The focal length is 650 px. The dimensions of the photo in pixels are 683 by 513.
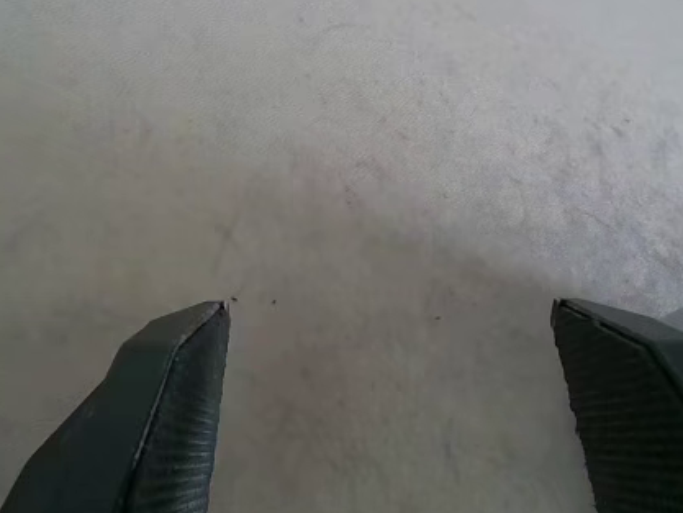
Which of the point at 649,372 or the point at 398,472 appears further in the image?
the point at 398,472

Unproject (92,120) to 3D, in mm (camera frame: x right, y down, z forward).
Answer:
(-55, -30, 140)

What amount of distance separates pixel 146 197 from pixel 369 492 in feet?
0.252

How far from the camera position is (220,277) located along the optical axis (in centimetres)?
13.5

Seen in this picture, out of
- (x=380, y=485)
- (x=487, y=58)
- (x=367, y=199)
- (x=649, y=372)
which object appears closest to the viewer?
(x=649, y=372)

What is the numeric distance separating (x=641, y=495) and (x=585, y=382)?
2.1 centimetres

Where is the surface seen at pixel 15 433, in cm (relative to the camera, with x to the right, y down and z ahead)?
(-5.3, 2.9, 10.1)

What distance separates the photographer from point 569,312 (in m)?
0.101

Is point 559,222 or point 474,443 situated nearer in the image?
point 474,443

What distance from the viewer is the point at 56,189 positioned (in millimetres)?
127

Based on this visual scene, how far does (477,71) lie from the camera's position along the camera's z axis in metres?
0.225

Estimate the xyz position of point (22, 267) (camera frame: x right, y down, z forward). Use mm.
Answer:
(-59, 2, 116)

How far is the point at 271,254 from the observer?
0.473 ft

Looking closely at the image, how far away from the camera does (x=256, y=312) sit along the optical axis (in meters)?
0.135

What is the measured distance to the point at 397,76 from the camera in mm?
201

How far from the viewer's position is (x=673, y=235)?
0.756ft

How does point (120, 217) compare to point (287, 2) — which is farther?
point (287, 2)

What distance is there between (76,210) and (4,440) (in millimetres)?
47

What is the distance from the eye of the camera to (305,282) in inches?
5.72

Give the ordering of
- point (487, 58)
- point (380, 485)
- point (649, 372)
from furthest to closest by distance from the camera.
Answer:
point (487, 58), point (380, 485), point (649, 372)

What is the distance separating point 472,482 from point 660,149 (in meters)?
0.175

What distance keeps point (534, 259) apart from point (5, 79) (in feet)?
0.477
